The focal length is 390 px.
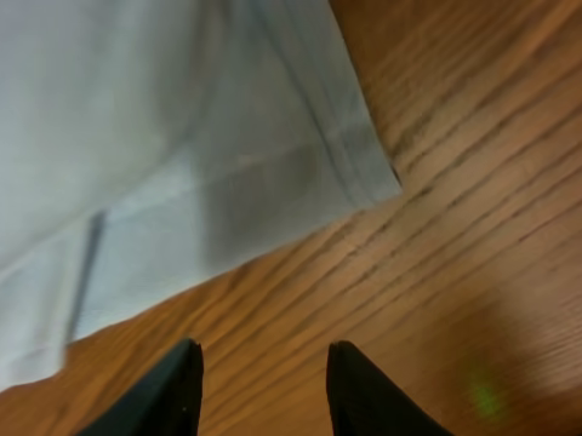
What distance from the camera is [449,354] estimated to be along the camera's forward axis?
181 millimetres

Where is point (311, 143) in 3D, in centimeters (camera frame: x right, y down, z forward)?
(0.6, -2.4, 12.6)

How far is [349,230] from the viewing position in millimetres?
145

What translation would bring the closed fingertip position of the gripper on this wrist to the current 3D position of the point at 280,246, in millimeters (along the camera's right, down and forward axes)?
(3, -24, 54)

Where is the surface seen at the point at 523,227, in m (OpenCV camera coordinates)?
(0.081, 0.003, 0.143)

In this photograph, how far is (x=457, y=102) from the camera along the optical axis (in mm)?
119

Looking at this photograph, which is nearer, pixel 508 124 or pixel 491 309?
pixel 508 124

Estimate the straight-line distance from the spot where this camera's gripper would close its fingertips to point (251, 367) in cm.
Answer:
10.2

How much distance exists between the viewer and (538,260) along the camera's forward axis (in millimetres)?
151

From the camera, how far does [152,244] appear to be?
0.472 ft

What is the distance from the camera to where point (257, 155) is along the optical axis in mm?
128

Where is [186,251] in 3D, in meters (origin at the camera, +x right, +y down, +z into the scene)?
(-0.040, 0.013, 0.146)

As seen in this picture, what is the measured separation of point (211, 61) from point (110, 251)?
8.1cm

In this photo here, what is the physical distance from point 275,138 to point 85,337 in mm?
135

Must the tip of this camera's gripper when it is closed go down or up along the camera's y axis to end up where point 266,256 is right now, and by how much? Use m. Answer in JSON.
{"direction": "up", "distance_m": 0.020}

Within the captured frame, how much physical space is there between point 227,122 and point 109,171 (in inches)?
1.76

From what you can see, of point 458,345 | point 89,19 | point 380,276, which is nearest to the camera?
point 89,19

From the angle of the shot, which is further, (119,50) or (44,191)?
(44,191)

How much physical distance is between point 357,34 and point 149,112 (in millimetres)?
65

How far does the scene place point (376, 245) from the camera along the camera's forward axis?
148 mm

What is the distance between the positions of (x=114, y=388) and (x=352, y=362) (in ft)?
0.566

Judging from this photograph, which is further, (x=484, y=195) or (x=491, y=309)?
(x=491, y=309)

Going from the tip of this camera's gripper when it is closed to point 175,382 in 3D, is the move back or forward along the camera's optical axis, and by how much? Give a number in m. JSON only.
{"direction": "back", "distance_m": 0.025}

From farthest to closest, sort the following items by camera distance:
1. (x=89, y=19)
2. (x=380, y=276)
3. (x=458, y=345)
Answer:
(x=458, y=345), (x=380, y=276), (x=89, y=19)

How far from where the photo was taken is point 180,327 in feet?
0.573

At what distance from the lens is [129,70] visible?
0.370 ft

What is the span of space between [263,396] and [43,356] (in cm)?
11.2
